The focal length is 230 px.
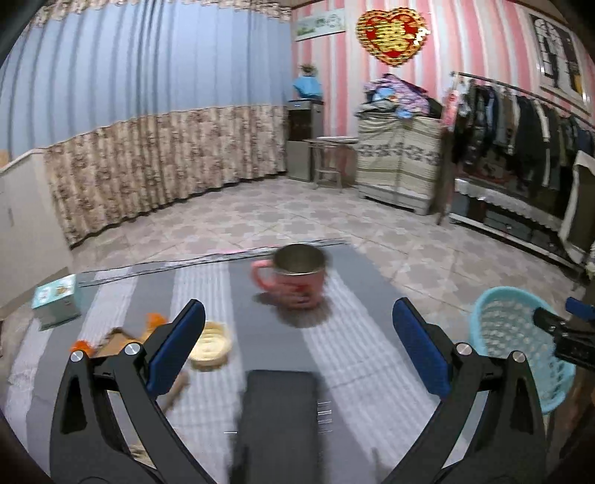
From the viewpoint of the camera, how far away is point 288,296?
27.6 cm

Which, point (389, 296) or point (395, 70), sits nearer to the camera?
point (389, 296)

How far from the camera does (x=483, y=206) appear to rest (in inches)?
57.06

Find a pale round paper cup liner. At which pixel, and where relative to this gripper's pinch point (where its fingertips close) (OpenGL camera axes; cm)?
(209, 344), offset (-10.1, -9.0, -10.2)

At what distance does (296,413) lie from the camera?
15.7cm

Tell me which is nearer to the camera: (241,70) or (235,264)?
(235,264)

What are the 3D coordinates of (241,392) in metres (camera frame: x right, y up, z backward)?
(-0.056, -0.156, -0.188)

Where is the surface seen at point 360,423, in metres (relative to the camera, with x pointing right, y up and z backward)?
(0.059, -0.172, -0.154)

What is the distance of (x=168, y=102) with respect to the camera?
1679mm

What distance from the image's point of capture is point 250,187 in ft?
8.449

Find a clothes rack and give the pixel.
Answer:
(521, 148)

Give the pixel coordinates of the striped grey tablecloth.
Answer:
(356, 335)

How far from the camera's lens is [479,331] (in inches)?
8.05

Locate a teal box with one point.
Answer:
(57, 302)

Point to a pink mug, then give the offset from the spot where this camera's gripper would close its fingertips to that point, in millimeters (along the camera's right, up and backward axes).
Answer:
[295, 275], offset (-2, -9, -129)

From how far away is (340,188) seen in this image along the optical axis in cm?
249.9

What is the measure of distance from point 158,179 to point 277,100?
5.705ft

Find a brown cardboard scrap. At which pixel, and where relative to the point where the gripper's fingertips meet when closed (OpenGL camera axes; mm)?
[115,341], offset (-245, -106, -81)

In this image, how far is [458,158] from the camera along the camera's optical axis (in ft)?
5.175

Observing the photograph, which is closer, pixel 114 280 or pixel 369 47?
pixel 114 280

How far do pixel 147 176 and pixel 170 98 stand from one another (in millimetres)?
799

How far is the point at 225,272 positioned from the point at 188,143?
2187 millimetres

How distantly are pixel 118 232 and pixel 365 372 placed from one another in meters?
2.179
